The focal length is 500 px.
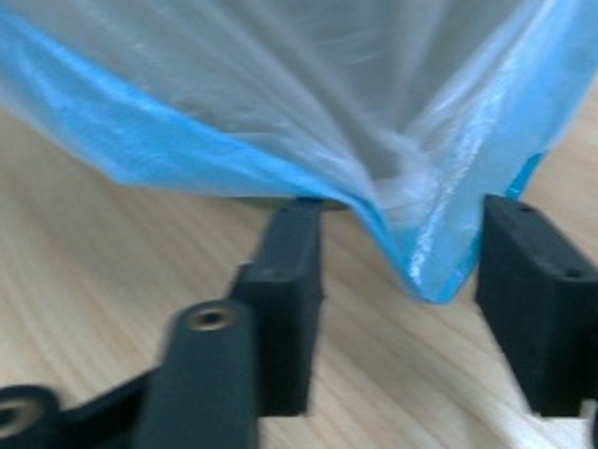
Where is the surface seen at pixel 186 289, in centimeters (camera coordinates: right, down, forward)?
(-3.7, 2.2, 17.2)

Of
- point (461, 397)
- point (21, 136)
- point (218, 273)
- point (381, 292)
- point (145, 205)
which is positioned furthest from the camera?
point (21, 136)

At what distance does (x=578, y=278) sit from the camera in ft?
0.22

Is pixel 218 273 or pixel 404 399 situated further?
pixel 218 273

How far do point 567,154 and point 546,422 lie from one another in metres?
0.10

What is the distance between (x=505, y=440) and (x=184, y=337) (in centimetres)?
9.0

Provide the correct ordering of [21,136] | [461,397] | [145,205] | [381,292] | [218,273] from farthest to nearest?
[21,136]
[145,205]
[218,273]
[381,292]
[461,397]

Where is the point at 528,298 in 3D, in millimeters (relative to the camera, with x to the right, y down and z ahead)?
(36, 12, 75)

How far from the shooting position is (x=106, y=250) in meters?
0.20

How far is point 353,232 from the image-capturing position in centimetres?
17.1

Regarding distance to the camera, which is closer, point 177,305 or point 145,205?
point 177,305

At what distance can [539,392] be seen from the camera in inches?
2.89

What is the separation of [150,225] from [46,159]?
0.08m

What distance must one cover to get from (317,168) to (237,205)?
0.228ft

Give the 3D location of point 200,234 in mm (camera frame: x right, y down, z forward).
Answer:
(-35, 4, 188)

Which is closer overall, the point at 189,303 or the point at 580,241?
the point at 580,241

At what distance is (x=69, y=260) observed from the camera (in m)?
0.20

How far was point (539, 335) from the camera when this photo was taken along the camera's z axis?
0.238ft

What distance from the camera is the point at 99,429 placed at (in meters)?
0.07

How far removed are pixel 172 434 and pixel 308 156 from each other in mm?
87

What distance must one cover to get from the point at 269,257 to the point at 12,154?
0.22 m

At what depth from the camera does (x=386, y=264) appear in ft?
0.52

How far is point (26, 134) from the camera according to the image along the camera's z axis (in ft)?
0.87
